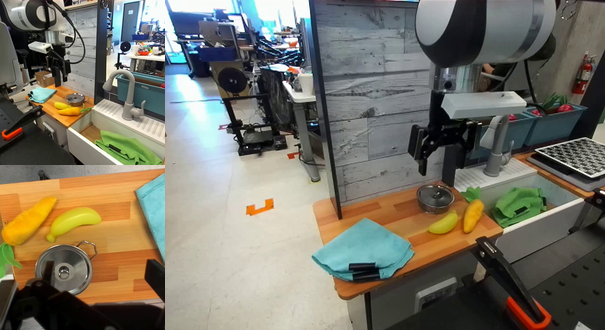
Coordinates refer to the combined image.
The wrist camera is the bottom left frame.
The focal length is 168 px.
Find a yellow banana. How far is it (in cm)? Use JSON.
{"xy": [74, 220], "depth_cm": 27.3}
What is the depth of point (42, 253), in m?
0.296
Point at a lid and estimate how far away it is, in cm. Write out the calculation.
Position in the image: (73, 266)
Edge pixels: (41, 253), (90, 281)
Size in the image = √((90 − 41)² + (281 − 253)²) = 56 px
Physical size ≈ 9.8 cm
Depth = focal length × physical size / size in the image = 168 × 9.8 / 56 = 29.4 cm
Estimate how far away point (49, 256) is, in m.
0.299
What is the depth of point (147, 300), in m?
0.340
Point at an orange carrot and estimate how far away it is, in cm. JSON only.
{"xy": [29, 221], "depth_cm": 26.5}
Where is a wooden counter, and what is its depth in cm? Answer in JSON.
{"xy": [125, 237], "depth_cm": 30.6}
